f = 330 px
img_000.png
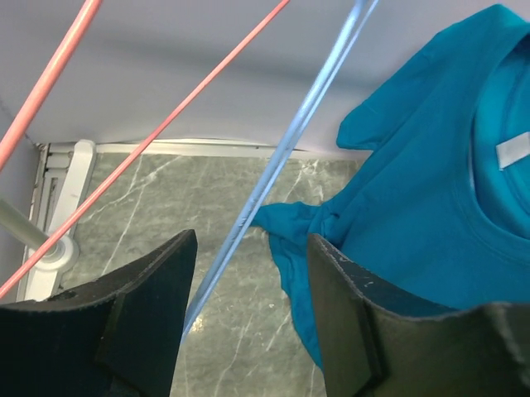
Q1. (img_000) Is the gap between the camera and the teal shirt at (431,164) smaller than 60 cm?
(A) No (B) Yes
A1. B

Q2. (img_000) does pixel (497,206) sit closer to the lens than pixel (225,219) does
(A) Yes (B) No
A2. A

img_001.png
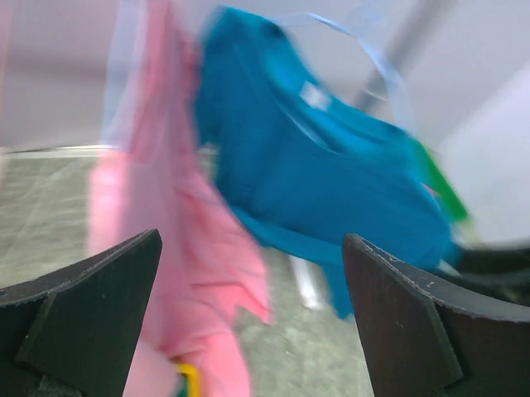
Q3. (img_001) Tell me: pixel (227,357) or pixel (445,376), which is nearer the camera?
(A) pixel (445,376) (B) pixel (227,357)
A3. A

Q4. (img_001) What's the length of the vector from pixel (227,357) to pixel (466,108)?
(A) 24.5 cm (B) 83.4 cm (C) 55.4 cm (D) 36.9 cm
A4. B

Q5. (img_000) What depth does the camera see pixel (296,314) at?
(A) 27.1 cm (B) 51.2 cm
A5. B

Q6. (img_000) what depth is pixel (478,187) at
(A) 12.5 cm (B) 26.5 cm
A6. B

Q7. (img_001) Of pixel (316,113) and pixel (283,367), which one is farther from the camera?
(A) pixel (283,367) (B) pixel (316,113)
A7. A

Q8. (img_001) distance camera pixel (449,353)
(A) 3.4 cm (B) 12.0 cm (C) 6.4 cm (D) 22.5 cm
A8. C

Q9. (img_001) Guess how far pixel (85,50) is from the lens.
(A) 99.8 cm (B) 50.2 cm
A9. B

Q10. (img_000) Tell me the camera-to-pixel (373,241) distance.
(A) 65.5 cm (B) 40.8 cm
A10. B

